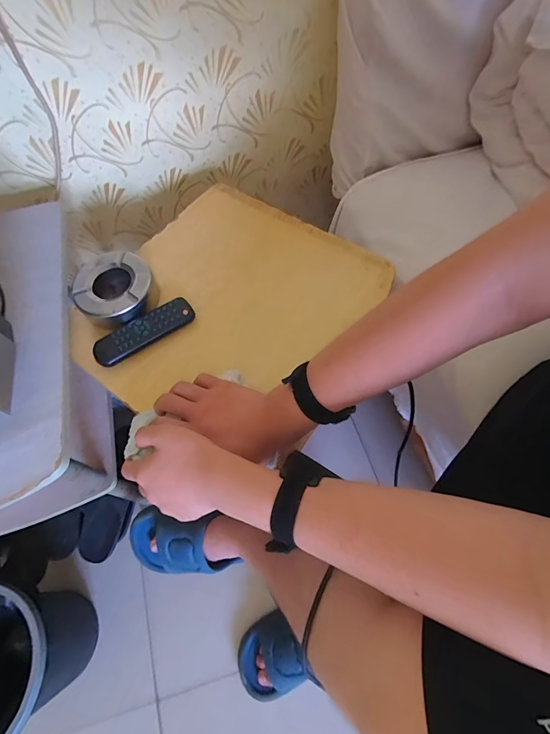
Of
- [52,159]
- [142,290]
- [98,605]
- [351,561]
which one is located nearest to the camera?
[351,561]

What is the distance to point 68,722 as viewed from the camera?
0.708 m

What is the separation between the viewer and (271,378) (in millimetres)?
543

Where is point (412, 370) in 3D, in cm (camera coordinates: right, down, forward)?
(11.8, 0.3, 31.1)

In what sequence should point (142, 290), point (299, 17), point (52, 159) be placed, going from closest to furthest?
point (142, 290) → point (299, 17) → point (52, 159)

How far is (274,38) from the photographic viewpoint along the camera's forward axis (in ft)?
1.912

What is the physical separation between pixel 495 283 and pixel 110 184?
71.8 cm

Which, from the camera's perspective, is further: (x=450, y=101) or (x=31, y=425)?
(x=450, y=101)

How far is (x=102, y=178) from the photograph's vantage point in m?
0.695

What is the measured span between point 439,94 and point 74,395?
81.6cm

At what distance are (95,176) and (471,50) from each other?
0.663m

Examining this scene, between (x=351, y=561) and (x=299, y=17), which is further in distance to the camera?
(x=299, y=17)

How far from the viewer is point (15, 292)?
1.706ft

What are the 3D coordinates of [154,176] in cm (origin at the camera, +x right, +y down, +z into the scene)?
(-23.6, -37.4, 71.6)

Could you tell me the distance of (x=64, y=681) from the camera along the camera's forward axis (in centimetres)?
69.0

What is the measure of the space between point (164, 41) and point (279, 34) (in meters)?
0.181

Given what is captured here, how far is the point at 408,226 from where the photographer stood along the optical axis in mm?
623

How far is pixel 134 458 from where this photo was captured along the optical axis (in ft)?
1.366

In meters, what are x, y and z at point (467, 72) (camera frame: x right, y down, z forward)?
(0.305, -0.467, 0.581)

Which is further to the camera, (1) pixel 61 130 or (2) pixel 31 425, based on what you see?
(1) pixel 61 130

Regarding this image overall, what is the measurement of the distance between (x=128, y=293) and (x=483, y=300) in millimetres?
427

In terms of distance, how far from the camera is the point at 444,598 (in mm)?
230

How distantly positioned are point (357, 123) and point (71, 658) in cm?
111.4
